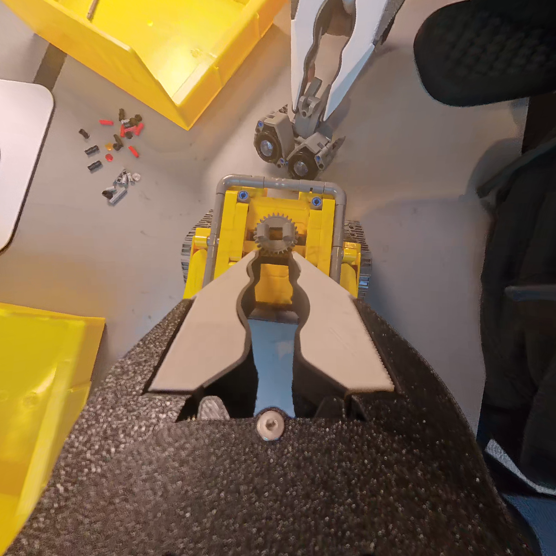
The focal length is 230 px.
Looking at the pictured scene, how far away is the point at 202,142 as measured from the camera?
0.287 metres

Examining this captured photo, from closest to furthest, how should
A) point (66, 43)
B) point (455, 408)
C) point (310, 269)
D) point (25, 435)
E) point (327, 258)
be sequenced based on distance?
1. point (455, 408)
2. point (310, 269)
3. point (327, 258)
4. point (25, 435)
5. point (66, 43)

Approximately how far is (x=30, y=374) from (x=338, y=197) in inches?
14.17

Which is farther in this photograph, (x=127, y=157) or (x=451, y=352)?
(x=127, y=157)

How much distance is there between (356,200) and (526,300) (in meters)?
0.182

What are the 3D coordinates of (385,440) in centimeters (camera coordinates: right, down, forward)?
(2.3, 3.5, 5.0)

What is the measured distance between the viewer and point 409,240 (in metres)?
0.264

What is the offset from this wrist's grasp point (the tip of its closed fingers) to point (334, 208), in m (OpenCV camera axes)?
(0.037, -0.031, 0.002)

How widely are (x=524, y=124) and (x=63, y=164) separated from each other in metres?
0.559

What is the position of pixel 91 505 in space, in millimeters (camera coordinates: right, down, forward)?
(-33, 40, 41)

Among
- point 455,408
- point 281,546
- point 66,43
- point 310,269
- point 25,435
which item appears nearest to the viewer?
point 281,546

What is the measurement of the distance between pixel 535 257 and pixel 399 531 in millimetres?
275

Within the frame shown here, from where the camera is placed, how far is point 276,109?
0.950 feet

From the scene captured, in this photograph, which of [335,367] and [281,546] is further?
[335,367]

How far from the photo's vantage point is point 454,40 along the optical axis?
27.0 cm

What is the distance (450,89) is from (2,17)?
0.592m

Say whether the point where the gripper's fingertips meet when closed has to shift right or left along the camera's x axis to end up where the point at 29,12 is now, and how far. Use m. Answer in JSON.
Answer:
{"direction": "left", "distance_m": 0.267}

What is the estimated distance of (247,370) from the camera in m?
0.074

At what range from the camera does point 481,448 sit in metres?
0.242

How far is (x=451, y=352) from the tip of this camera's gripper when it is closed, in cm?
22.7

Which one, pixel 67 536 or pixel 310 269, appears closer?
pixel 67 536

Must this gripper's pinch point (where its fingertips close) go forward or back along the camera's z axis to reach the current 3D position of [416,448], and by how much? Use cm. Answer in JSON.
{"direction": "back", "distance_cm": 10.1}

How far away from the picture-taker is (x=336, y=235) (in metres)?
0.152

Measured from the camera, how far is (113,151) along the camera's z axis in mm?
288

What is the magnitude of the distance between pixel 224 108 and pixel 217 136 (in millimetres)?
39

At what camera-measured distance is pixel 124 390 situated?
0.062m

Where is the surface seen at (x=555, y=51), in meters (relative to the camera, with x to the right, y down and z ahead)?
(0.313, -0.255, 0.263)
